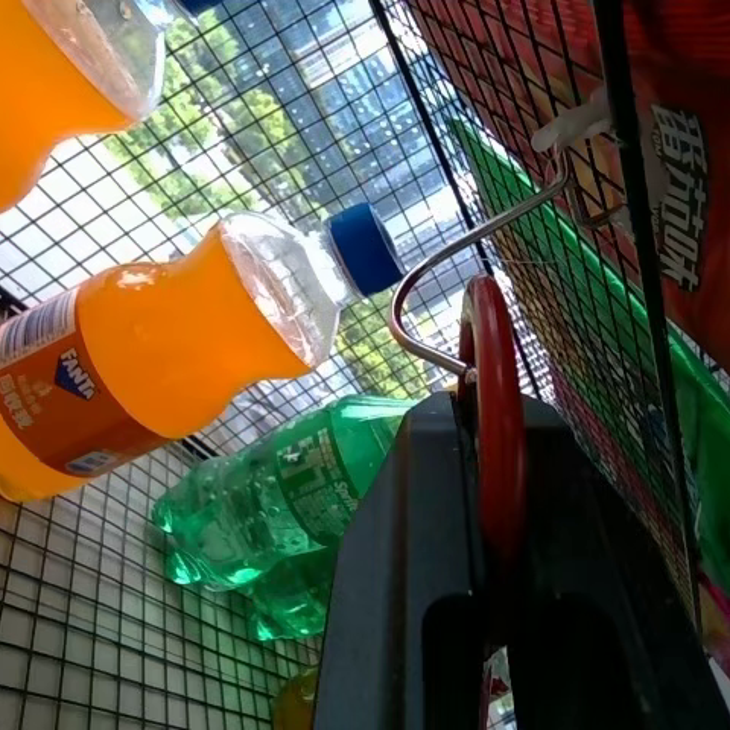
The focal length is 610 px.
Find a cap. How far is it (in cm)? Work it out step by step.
Pixel: (364, 244)
Edges: (345, 209), (385, 288)
Apparent size = sqrt((385 - 345)^2 + (288 - 209)^2) = 89 px
Physical size: about 2.8 cm
Depth = focal length * physical size / apparent size = 610 * 2.8 / 89 = 19.2 cm
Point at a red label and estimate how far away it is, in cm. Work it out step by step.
Pixel: (53, 399)
Edges: (18, 316), (109, 469)
Apparent size = sqrt((109 - 18)^2 + (469 - 316)^2) = 178 px
Physical size: about 5.7 cm
Depth = focal length * physical size / apparent size = 610 * 5.7 / 178 = 19.5 cm
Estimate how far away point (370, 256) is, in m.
0.190
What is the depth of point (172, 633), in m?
0.262
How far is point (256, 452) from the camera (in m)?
0.294
